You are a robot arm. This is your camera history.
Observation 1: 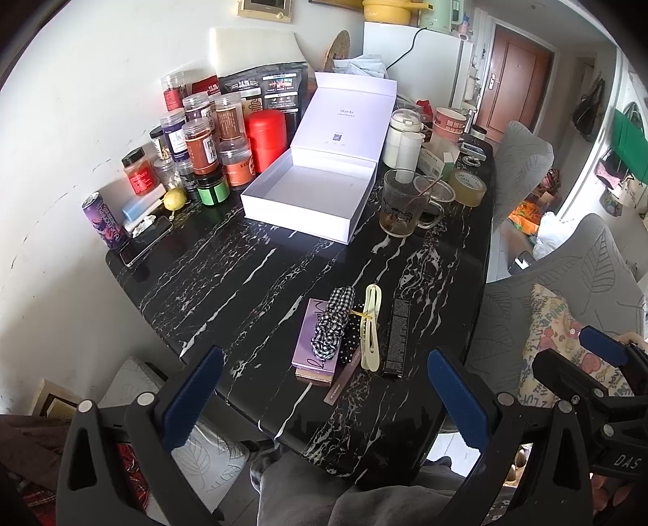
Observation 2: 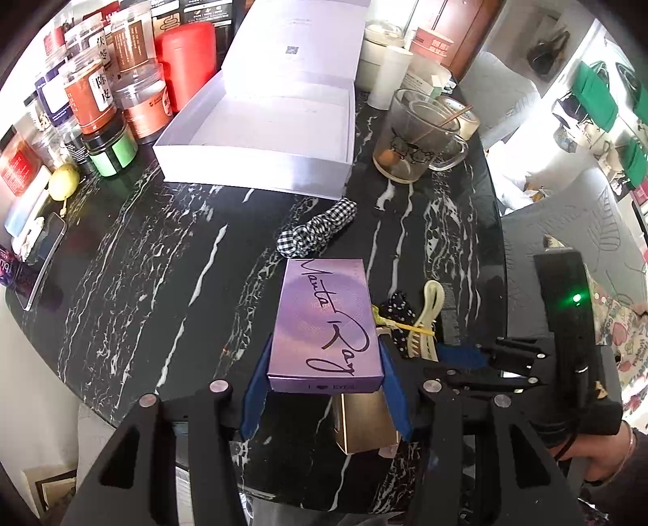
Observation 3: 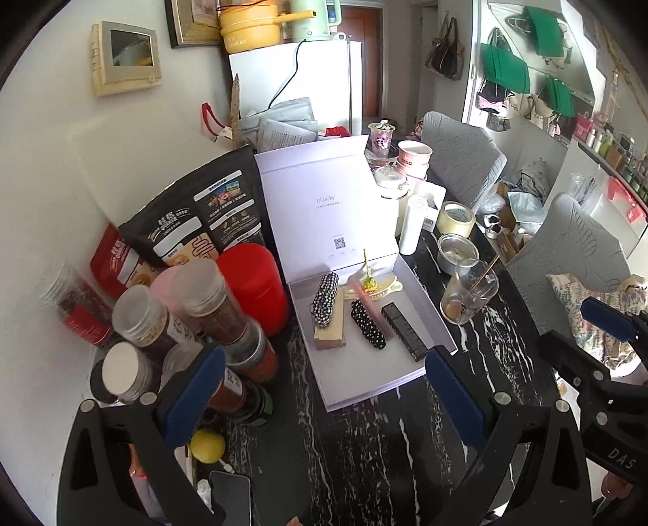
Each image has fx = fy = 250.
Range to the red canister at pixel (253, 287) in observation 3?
13.0in.
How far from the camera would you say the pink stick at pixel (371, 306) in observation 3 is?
About 17.3in from the camera.
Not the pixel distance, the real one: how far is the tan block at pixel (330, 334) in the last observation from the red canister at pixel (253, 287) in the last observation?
About 5.4in.
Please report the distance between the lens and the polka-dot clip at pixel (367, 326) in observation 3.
I'd say 16.2in.
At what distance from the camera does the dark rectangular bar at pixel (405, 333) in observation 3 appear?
The depth is 15.9in.
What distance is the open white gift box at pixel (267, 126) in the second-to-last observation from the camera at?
Depth: 12.2in.
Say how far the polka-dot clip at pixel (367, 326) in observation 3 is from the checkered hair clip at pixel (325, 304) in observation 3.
It comes to 3.6in.
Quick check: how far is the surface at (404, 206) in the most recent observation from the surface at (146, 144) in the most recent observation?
About 21.3in apart.
